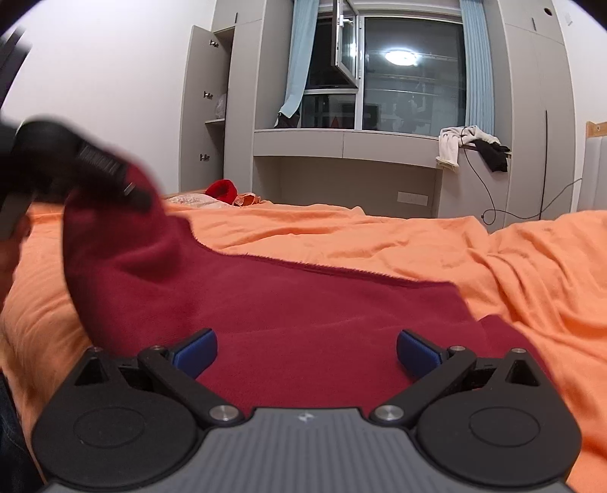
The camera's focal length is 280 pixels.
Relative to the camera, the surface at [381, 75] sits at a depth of 221.4 centimetres.
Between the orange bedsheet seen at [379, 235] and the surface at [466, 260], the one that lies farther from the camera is the orange bedsheet seen at [379, 235].
